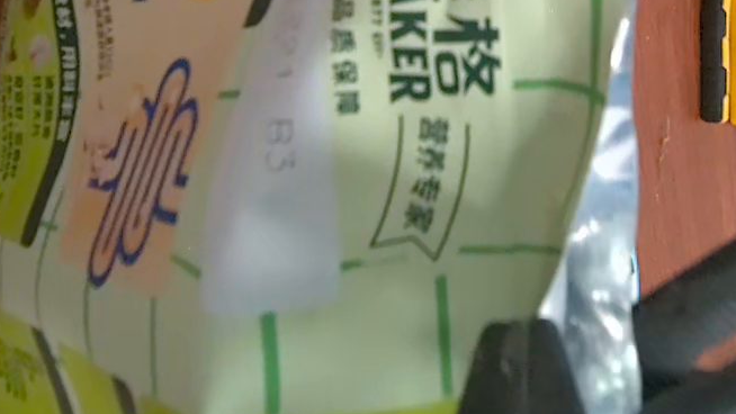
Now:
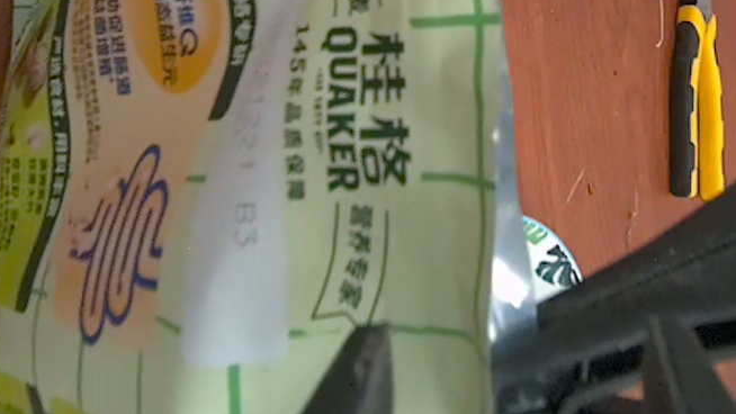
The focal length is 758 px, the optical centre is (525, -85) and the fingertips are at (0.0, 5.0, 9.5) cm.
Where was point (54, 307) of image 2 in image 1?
[63, 243]
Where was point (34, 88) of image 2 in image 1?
out of view
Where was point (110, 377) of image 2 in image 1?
[120, 326]
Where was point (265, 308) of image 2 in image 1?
[309, 240]
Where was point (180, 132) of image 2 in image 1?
[209, 42]
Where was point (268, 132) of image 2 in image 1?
[311, 34]
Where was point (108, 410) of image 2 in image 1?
[120, 363]
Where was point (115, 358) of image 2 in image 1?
[125, 304]
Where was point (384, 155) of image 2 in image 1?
[465, 61]
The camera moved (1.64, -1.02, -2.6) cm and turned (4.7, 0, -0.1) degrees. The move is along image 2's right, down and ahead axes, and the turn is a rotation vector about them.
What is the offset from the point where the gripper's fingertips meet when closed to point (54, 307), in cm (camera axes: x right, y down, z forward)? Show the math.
Same point in image 1: (63, 243)
Lens distortion: small, but non-square pixels can throw off triangulation
Estimated depth ~ 16.5 cm
Right of the camera ~ -10.3 cm
Down from the camera ~ 8.0 cm
Offset = (right, down, depth) - fingertips = (-10.3, 8.0, 16.5) - (0.0, 5.0, 9.5) = (-10.3, 3.0, 7.0) cm
Between the fingers? no
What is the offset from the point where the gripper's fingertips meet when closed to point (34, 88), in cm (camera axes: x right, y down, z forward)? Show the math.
Same point in image 1: out of view, so can't triangulate
Estimated depth ~ 19.1 cm
Right of the camera ~ -12.4 cm
Down from the camera ~ 4.1 cm
Offset = (right, down, depth) - fingertips = (-12.4, 4.1, 19.1) - (0.0, 5.0, 9.5) = (-12.4, -0.9, 9.6) cm
Between the fingers? no
